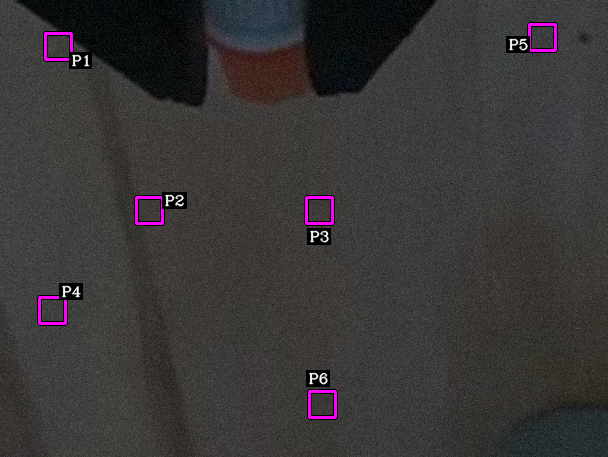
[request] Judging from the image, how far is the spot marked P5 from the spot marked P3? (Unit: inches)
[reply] 2.9
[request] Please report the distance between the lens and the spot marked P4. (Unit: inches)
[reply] 11.5
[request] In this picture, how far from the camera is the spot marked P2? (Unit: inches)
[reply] 10.7
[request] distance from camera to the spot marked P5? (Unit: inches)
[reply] 9.3
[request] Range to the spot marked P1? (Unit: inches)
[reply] 9.9
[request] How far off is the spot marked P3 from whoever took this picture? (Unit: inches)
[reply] 10.5
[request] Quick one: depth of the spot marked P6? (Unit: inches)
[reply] 11.7
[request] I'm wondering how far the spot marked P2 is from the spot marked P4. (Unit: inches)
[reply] 1.9
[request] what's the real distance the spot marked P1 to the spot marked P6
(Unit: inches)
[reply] 5.1
